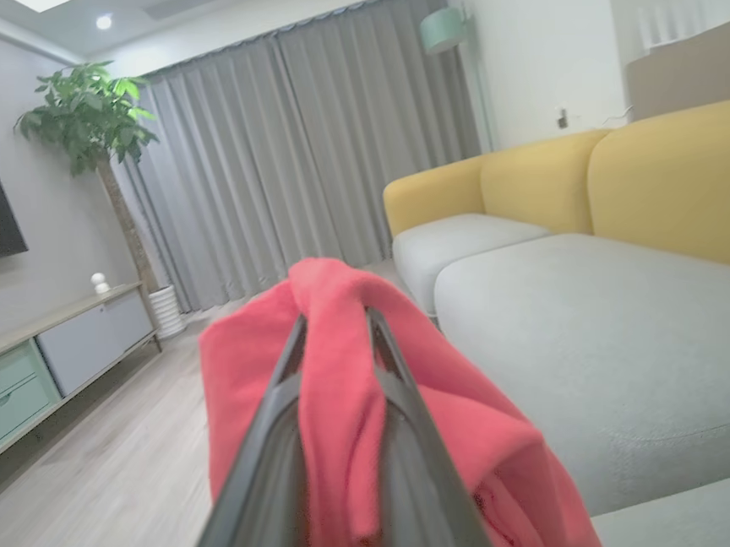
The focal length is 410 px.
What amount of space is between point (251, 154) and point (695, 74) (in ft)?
9.73

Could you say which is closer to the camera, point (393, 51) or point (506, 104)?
point (506, 104)

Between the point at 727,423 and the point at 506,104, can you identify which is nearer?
the point at 727,423

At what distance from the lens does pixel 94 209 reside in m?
2.90

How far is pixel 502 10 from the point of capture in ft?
8.20

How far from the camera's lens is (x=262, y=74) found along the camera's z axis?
3.38 metres

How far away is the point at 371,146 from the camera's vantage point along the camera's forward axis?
11.522 feet

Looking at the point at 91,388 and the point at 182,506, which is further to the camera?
the point at 91,388

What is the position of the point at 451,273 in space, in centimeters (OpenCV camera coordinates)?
(29.7, 0.2, 144.6)

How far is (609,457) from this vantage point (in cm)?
55.3

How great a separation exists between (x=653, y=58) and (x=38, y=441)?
116.81 inches

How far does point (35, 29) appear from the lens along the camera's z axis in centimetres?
269.5

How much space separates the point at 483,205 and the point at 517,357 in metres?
2.03

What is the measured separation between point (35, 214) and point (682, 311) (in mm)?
3011

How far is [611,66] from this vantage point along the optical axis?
1702 mm

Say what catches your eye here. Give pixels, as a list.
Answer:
- garment [339,404]

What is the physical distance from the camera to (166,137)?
343.7cm

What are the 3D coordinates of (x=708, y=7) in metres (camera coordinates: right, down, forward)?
(1.232, -0.958, 1.512)
